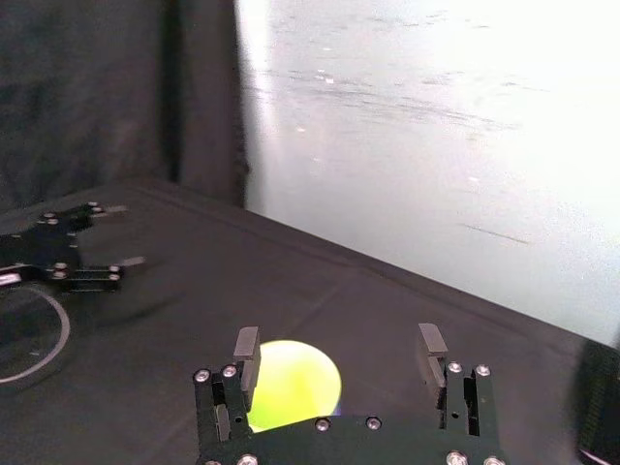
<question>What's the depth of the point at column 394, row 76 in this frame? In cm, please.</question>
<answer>About 68.1 cm</answer>
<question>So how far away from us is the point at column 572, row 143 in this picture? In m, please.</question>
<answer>About 0.543 m</answer>
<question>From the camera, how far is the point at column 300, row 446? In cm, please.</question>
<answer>About 11.6 cm</answer>
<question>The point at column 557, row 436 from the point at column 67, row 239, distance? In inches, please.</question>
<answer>About 17.7 in</answer>
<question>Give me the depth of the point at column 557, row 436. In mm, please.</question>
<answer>About 293 mm</answer>
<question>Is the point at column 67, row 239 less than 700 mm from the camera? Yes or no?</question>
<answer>Yes</answer>
